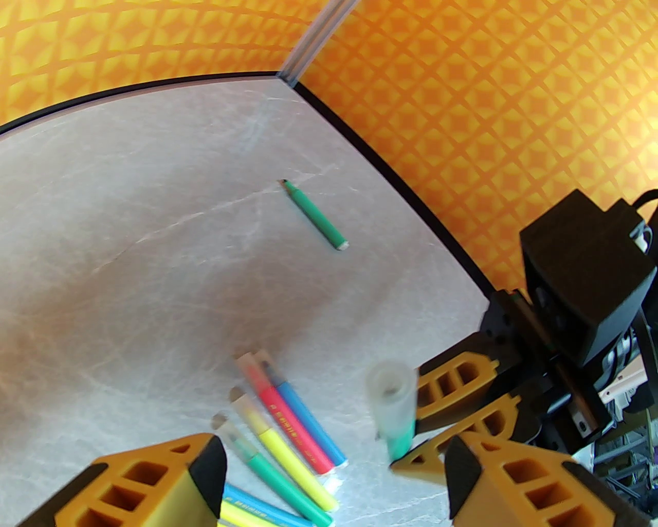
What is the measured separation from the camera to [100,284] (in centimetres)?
24.8

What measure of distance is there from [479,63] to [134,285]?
2.131 ft

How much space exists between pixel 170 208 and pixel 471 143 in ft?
1.78

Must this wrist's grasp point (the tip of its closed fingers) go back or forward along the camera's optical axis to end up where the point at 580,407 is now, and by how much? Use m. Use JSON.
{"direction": "forward", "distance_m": 0.031}

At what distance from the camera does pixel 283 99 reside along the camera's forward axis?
23.12 inches

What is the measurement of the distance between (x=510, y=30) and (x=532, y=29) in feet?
0.15

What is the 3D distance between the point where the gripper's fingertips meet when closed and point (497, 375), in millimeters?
100

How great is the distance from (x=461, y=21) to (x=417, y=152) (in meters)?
0.30

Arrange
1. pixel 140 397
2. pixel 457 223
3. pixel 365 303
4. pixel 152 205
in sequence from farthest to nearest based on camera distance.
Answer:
pixel 457 223
pixel 365 303
pixel 152 205
pixel 140 397

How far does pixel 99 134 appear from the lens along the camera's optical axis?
315 millimetres

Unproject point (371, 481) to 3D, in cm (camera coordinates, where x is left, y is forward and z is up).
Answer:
(-4.4, 29.6, -20.2)

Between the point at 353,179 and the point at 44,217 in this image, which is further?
the point at 353,179

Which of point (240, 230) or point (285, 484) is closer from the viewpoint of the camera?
point (285, 484)

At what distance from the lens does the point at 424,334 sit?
0.46 meters

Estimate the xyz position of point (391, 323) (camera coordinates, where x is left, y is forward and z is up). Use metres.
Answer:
(-0.080, 0.429, -0.059)

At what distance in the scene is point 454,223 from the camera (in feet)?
2.24

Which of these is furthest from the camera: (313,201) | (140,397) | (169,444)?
(313,201)

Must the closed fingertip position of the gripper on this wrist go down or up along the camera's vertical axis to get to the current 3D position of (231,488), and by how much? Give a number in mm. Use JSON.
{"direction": "down", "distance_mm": 114}

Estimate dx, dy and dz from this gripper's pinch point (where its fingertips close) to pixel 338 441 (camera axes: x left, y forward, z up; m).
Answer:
(-0.015, 0.211, -0.110)

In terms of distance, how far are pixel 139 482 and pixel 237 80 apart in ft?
2.10

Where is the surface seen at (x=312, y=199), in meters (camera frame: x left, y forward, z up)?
(0.021, 0.469, 0.106)

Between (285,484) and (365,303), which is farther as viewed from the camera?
(365,303)

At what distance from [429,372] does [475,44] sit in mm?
621

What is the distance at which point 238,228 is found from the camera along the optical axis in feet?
1.21

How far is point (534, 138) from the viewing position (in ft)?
1.69

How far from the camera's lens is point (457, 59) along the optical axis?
51.7cm

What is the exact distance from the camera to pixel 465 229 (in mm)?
675
